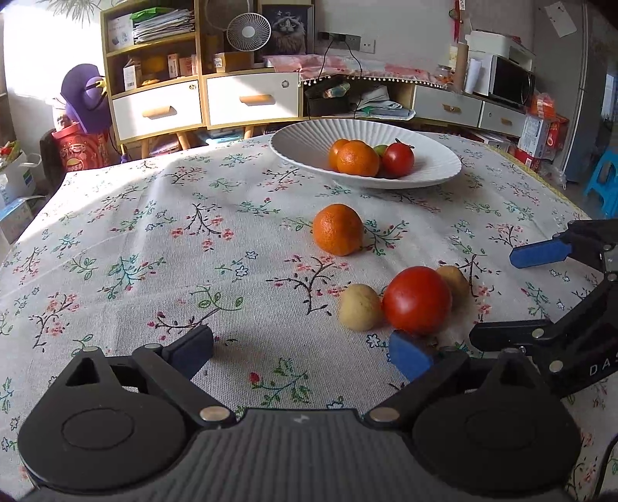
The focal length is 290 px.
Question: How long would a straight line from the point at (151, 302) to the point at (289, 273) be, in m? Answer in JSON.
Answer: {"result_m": 0.091}

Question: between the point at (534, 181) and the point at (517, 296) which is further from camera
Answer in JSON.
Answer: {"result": "point at (534, 181)"}

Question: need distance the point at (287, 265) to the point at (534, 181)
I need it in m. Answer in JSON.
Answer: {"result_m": 0.436}

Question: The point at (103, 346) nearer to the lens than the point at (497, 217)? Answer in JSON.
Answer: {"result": true}

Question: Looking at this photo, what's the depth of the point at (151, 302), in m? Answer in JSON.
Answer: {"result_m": 0.163}

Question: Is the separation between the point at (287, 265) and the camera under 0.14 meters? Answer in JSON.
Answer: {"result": false}

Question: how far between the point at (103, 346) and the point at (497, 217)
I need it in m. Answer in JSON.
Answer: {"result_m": 0.353}

